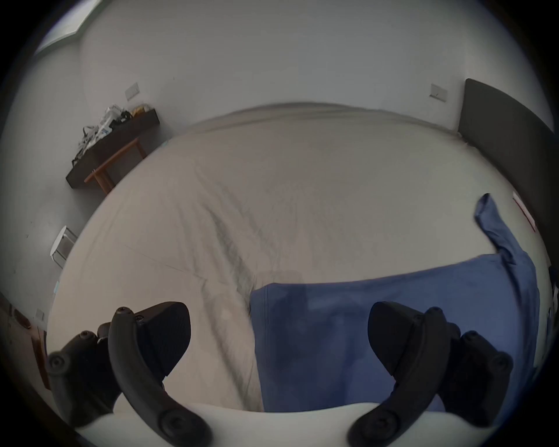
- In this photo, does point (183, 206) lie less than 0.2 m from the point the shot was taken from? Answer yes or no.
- No.
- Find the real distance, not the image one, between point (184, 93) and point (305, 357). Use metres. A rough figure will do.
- It's about 1.35 m.
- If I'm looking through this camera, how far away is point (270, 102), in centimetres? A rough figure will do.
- Estimated at 83 cm.
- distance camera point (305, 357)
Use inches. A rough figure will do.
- It's roughly 4 in from the lens.
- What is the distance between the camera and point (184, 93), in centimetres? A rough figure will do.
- Close to 75 cm.
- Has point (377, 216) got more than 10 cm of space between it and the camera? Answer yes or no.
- Yes.
